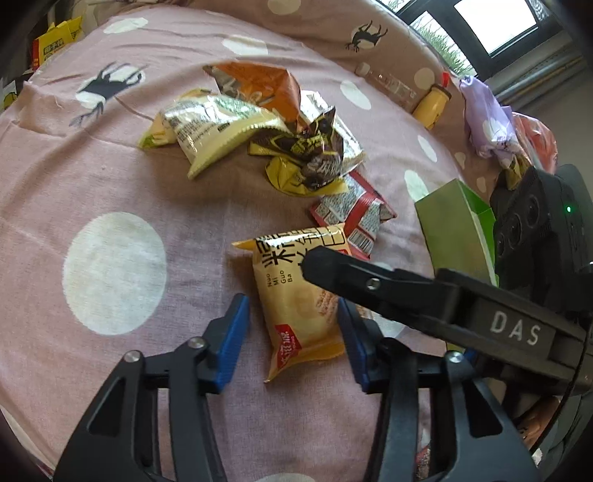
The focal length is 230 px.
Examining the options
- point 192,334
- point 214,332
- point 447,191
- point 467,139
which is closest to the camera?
point 214,332

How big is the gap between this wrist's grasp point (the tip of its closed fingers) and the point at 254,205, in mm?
72

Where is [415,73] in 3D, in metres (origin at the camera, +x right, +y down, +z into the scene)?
(0.303, -0.434, 0.404)

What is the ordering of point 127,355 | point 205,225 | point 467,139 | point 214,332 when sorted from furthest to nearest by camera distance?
1. point 467,139
2. point 205,225
3. point 214,332
4. point 127,355

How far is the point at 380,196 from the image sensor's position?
0.199 meters

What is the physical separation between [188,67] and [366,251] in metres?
0.241

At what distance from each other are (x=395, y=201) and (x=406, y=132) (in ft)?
0.729

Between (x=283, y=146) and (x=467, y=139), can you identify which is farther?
(x=467, y=139)

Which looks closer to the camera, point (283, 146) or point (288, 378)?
point (288, 378)

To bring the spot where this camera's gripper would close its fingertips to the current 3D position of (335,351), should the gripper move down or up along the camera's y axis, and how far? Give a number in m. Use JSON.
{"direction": "down", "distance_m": 0.030}

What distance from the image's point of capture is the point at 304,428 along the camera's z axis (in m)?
0.108

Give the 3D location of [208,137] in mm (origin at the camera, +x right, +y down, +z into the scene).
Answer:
(-53, -63, 118)

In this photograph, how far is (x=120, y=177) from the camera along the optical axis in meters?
0.110

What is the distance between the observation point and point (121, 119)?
11.5 cm

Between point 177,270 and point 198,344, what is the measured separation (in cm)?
5.4

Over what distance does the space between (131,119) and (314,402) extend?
0.241 metres

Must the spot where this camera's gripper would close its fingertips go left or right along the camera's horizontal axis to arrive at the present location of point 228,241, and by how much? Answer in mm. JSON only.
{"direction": "left", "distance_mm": 42}

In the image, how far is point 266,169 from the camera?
15.7 centimetres

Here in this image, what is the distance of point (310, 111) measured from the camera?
204mm

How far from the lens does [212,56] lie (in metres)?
0.184

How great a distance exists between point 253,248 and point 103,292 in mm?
91

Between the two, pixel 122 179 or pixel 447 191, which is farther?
pixel 447 191

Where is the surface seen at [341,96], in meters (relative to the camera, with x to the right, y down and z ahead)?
(0.065, -0.217, 0.284)

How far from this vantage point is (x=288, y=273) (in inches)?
4.66

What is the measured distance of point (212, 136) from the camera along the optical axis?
119 mm

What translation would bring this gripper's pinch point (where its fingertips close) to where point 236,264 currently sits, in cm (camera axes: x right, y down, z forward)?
(-3.6, -2.1, 0.3)

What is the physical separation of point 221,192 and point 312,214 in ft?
0.230
